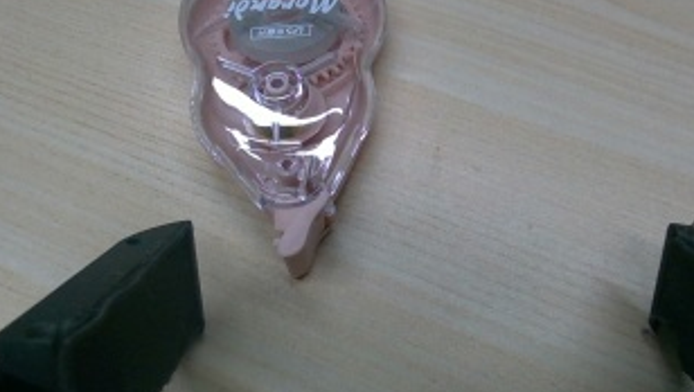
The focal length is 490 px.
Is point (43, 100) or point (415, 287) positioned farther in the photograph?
point (43, 100)

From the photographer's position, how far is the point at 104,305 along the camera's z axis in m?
0.062

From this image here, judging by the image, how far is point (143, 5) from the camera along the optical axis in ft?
0.490

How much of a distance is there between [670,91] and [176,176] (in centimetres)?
12.9

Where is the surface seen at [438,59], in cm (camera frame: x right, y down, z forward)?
(2.5, -3.7, 13.4)

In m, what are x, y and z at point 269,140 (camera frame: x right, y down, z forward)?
(-0.017, -0.012, 0.112)

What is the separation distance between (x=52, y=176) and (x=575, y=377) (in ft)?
0.417

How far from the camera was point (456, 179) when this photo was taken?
11.6 centimetres

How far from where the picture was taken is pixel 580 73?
12.9cm

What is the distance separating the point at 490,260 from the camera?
0.350 feet

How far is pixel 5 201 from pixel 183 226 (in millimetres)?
66

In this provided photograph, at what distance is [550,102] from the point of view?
0.411 feet

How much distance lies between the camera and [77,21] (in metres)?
0.148

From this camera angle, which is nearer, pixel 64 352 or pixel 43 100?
pixel 64 352

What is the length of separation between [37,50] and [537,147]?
5.45 inches

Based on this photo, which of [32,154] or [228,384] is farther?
[32,154]

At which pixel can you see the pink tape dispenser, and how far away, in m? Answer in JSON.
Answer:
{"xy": [282, 79], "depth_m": 0.117}

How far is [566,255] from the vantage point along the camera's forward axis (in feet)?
0.348
